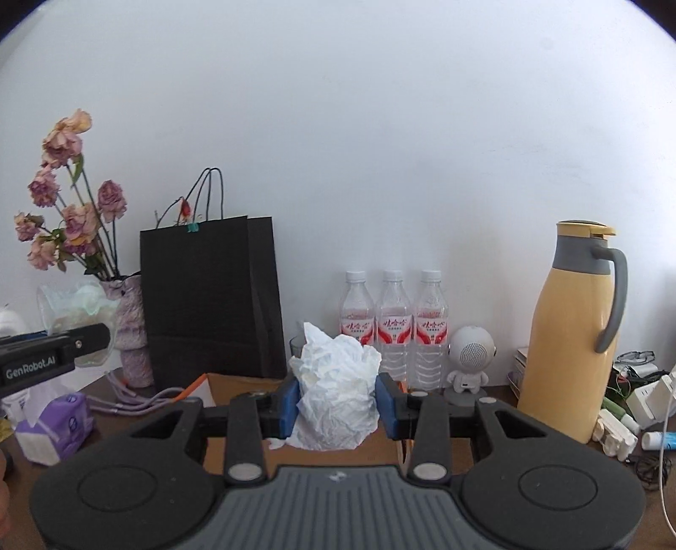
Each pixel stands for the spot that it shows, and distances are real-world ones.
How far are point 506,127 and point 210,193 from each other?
57.5 cm

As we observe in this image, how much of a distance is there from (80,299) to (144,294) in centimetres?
38.2

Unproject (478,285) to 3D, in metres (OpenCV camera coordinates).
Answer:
(0.247, -0.035, 0.522)

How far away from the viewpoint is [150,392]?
54.8 cm

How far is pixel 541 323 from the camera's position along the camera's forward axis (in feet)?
1.188

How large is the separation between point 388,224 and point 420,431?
48.4 cm

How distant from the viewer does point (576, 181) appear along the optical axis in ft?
1.458

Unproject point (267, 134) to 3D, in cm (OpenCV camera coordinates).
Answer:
(-13.4, -31.6, 51.3)

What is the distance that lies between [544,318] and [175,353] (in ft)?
1.980

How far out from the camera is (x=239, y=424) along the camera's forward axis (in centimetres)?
7.5

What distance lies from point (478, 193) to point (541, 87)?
0.290 meters

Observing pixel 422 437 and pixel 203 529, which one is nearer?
pixel 203 529

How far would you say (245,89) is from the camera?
495 millimetres

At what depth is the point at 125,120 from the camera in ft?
1.769

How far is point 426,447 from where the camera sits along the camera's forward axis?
0.065 m

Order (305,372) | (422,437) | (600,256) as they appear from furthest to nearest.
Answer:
1. (600,256)
2. (305,372)
3. (422,437)

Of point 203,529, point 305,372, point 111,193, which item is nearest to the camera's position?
point 203,529

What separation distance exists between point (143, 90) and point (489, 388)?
1.023 metres

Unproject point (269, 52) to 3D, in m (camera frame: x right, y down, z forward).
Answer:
(-0.140, -0.508, 0.469)

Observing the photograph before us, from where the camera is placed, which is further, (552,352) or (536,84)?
(536,84)

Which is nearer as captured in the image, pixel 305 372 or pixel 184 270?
pixel 305 372

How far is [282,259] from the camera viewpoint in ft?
1.844

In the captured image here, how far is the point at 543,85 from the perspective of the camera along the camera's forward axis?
0.407 metres
